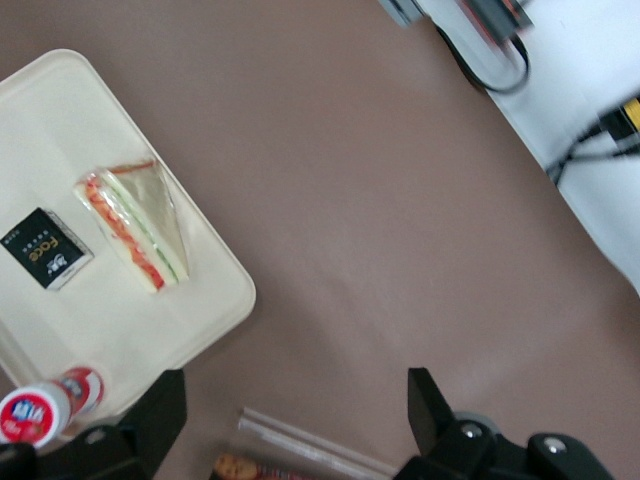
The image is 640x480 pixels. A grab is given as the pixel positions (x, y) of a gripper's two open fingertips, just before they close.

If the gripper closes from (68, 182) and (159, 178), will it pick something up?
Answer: Yes

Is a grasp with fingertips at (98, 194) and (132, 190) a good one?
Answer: No

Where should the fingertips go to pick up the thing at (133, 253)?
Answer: [[68, 199], [146, 157]]

